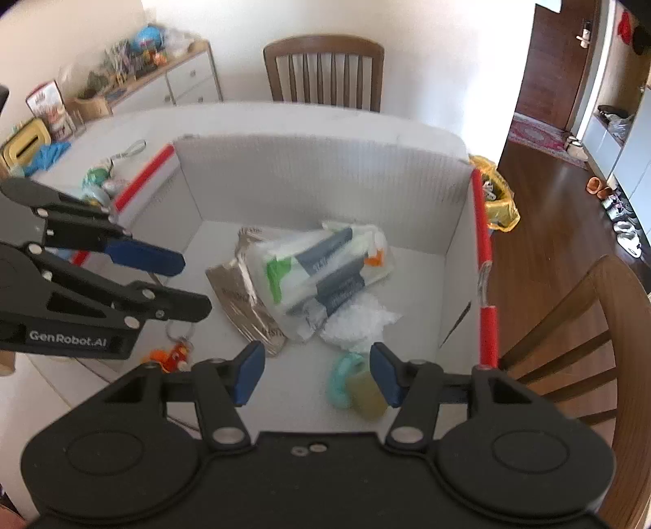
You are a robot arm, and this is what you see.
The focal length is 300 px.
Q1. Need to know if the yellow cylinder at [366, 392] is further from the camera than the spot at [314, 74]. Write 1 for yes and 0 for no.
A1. 0

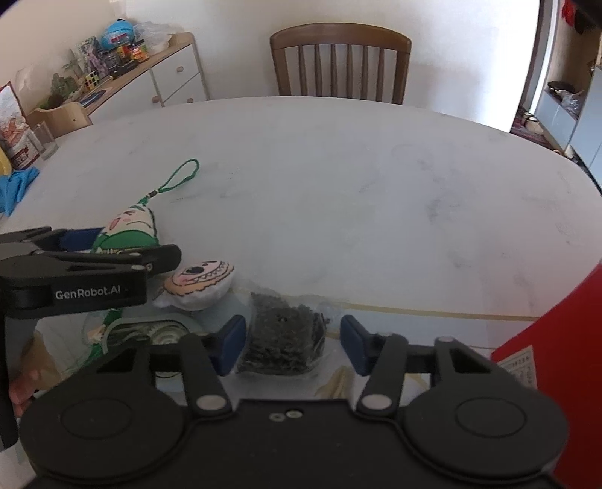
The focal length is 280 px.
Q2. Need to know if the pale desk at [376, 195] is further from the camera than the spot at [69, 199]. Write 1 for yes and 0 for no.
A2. 0

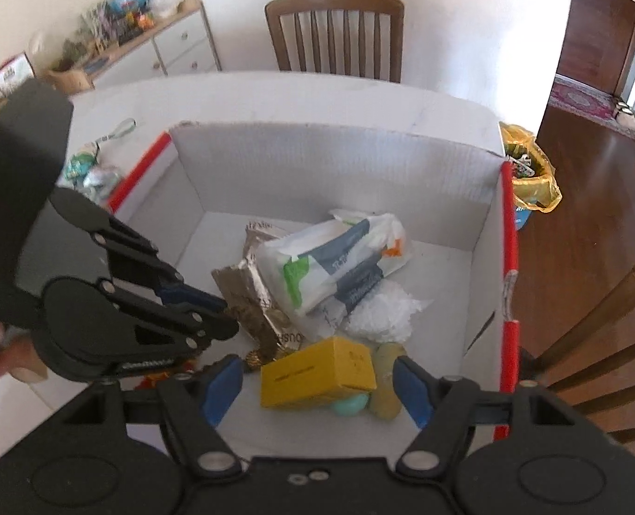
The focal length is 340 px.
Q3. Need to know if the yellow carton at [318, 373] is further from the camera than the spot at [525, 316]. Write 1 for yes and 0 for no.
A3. 0

